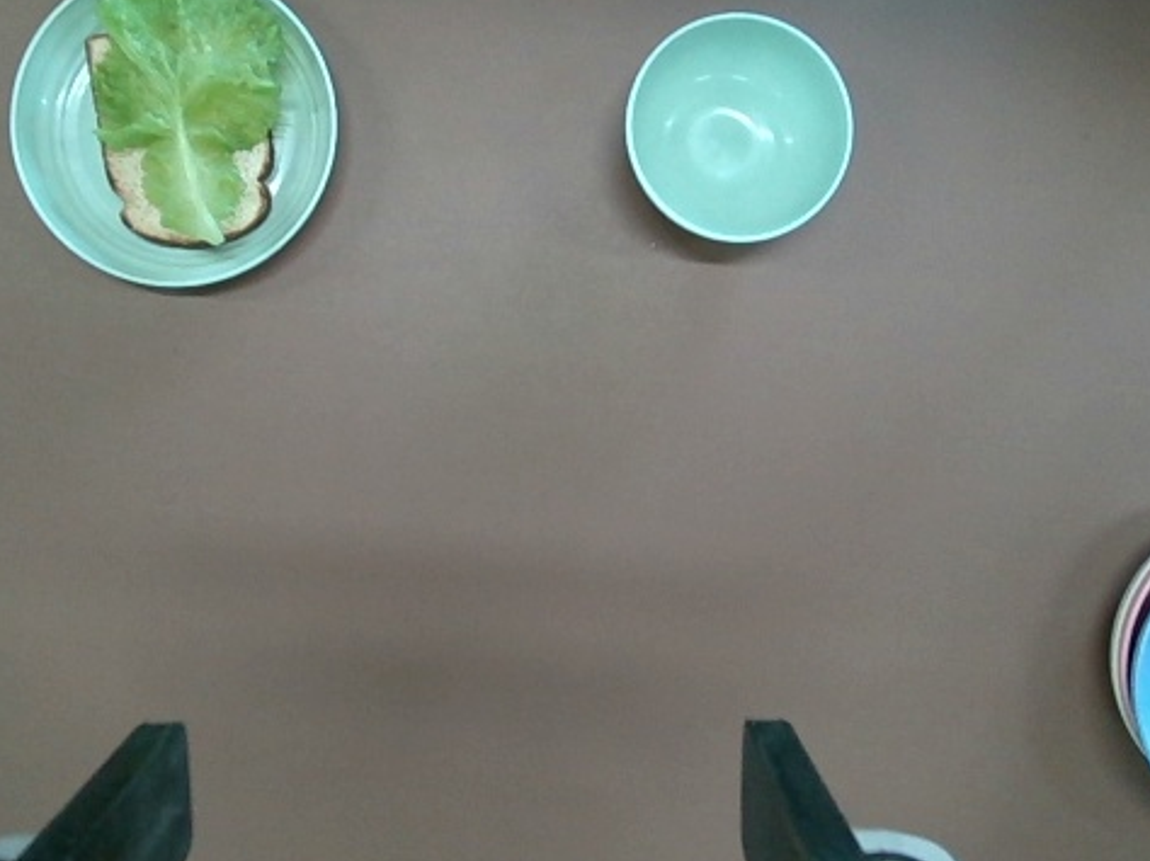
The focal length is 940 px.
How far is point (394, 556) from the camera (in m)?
0.604
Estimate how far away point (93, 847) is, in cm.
11.8
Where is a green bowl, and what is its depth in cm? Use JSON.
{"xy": [738, 107], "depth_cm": 58.1}
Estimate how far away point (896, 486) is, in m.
0.609
